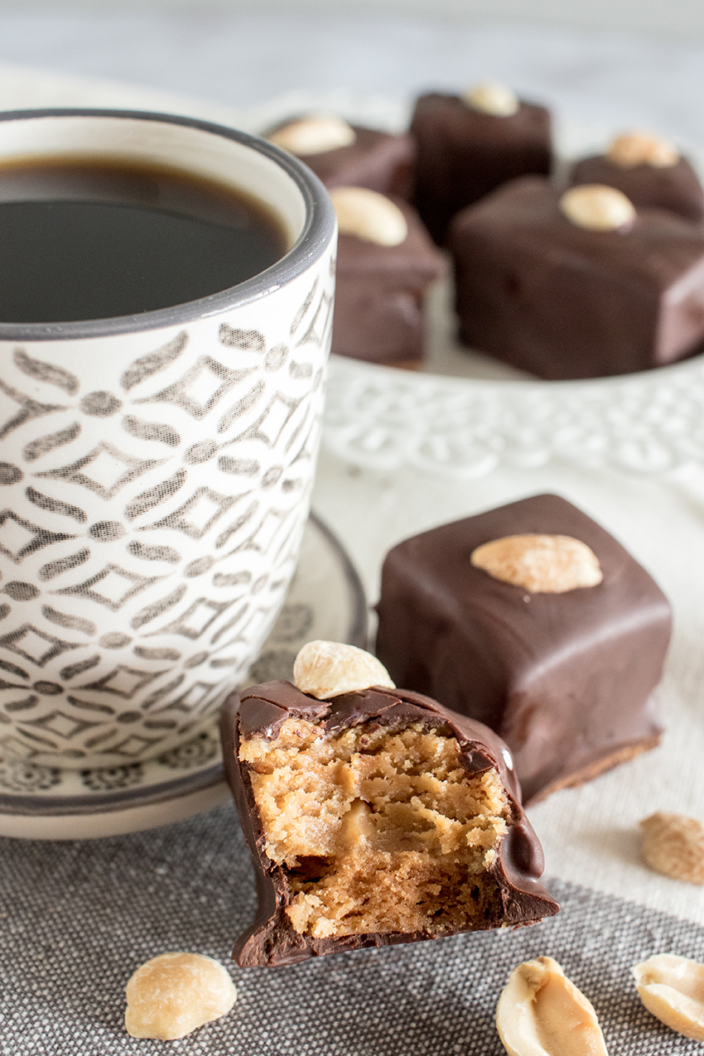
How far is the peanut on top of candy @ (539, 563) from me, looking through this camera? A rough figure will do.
9 in
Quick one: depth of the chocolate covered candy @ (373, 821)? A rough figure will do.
8 in
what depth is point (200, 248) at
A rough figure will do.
8 in
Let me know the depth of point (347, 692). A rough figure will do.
8 in
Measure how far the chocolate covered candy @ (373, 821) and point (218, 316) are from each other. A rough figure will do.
2 in
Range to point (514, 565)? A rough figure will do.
9 in
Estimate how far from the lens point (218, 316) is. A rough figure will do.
7 in
